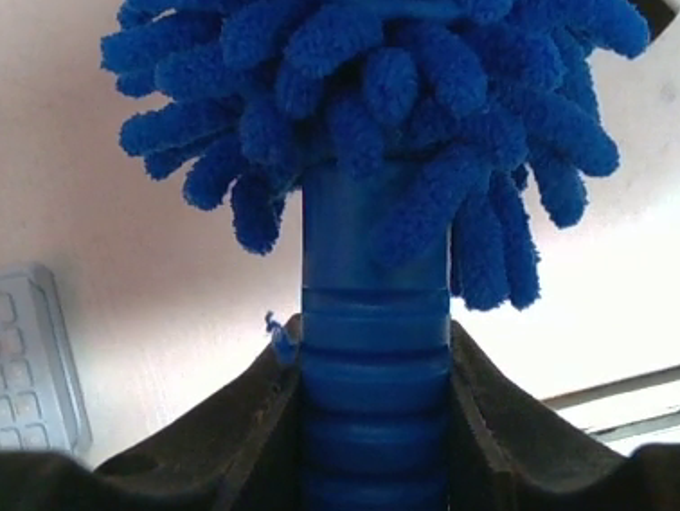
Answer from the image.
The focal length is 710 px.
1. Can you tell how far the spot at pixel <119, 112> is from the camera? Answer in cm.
That's 27.5cm.
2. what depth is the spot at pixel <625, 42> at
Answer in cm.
Maybe 10.9cm.
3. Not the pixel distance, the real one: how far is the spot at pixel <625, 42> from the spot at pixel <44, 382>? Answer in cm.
24.4cm or so.
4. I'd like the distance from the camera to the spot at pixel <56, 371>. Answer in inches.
I'd estimate 11.0in.
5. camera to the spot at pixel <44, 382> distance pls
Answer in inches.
10.9in or so.
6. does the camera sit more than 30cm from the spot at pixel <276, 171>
No.
